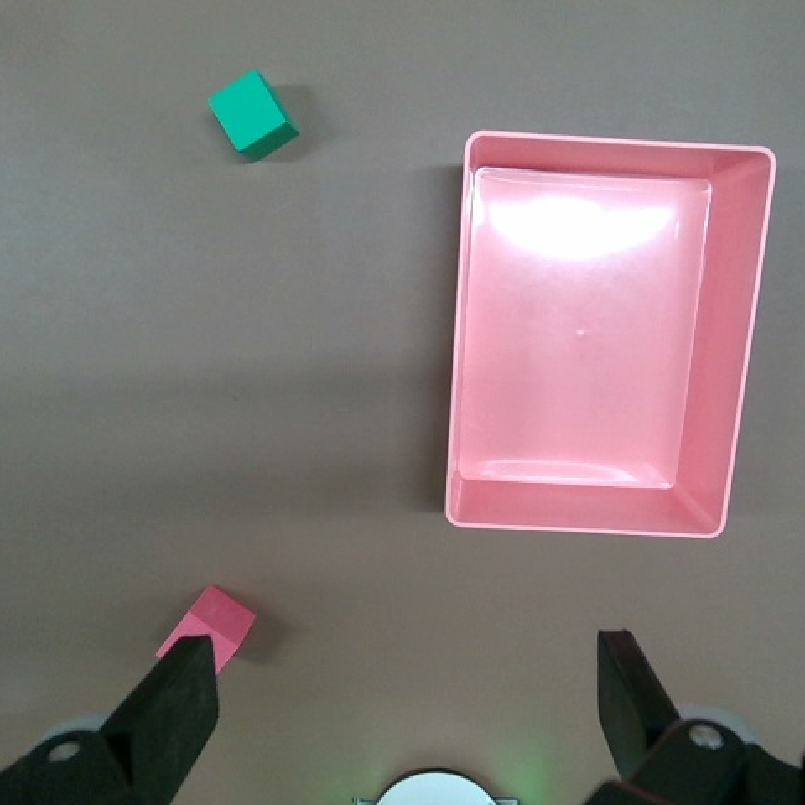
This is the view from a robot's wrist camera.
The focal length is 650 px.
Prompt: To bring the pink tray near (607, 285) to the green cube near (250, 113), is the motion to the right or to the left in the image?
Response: left

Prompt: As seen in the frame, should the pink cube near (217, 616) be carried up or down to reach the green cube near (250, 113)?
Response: up

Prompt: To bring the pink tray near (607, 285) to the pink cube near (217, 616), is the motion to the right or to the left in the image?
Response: left

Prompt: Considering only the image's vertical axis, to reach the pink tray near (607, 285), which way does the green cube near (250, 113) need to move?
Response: down

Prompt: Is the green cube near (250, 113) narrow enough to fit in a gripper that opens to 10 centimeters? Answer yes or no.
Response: yes

